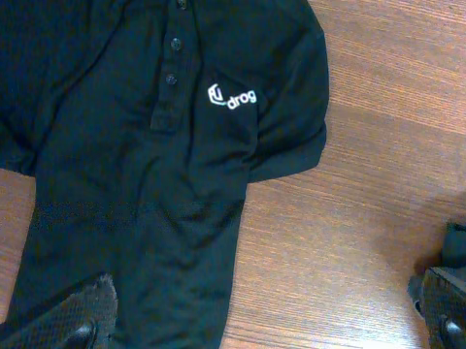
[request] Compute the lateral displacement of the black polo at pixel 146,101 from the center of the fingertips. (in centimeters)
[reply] 12.5 to the left
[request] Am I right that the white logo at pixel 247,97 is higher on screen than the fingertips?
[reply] yes
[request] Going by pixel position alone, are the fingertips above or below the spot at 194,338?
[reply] above
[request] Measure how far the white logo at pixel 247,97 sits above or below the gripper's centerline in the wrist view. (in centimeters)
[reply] 0.4 up
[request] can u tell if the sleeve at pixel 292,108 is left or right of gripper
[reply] right
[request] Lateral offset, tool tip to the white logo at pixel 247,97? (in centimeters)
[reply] 2.3 to the left
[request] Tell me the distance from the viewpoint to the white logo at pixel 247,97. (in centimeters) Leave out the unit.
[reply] 31.0
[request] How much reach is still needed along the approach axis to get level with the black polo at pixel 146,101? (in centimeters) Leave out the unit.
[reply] 24.7
